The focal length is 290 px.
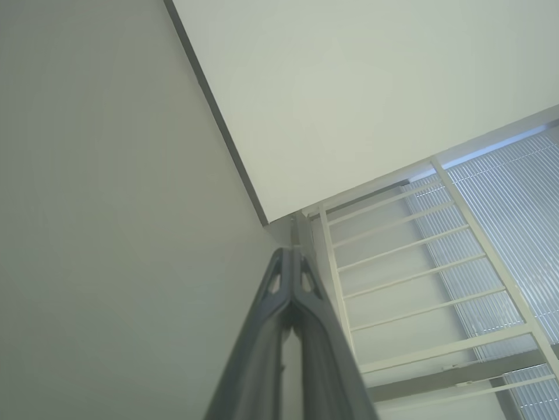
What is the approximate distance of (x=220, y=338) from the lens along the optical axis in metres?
0.896

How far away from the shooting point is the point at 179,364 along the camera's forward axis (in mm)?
738

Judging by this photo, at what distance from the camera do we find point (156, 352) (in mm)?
701

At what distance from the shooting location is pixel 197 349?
0.803 metres

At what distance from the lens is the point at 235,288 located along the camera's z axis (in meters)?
1.048

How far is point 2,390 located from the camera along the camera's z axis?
1.397 feet

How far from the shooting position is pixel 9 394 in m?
0.432

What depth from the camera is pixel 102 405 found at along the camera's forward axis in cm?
55.4
